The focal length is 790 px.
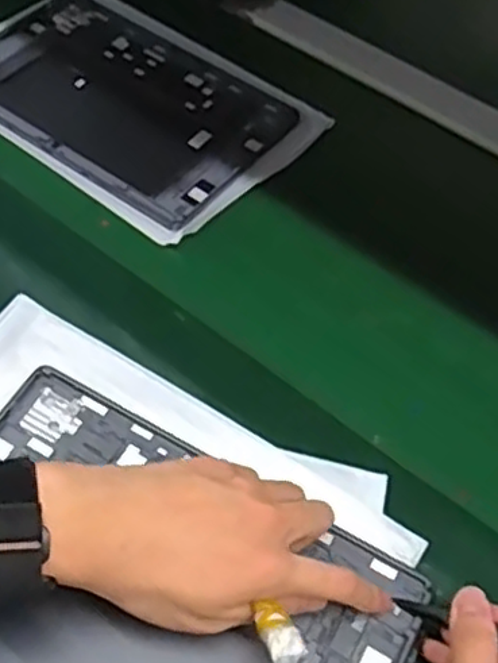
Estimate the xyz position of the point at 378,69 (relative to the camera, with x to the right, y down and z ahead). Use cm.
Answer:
(11.0, -22.6, 69.5)

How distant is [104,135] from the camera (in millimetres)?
617

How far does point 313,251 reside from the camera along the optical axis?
59.1 cm

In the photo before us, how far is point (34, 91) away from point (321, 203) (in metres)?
0.25

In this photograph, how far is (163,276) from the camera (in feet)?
1.78

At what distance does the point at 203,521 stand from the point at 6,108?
419 mm

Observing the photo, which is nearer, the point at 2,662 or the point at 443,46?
the point at 2,662

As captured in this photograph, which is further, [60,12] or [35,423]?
[60,12]

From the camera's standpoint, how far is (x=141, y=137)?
2.030ft

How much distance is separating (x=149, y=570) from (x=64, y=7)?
1.778 feet

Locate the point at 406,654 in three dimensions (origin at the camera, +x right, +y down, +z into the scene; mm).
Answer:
(79, 163, 401)

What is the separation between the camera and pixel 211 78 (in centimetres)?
67.2

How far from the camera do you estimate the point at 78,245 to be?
0.54 meters

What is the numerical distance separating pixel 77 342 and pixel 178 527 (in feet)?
0.54

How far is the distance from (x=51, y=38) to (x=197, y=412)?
40.1cm

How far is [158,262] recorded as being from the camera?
547mm

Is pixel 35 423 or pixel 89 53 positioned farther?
pixel 89 53

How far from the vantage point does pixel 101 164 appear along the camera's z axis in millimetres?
602

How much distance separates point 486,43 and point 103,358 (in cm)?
104.4

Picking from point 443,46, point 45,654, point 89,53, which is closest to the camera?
point 45,654

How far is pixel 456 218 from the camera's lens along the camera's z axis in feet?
2.13

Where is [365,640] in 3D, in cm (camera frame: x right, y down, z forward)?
(5.9, 15.7, 40.3)

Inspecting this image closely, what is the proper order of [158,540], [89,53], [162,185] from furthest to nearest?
[89,53]
[162,185]
[158,540]
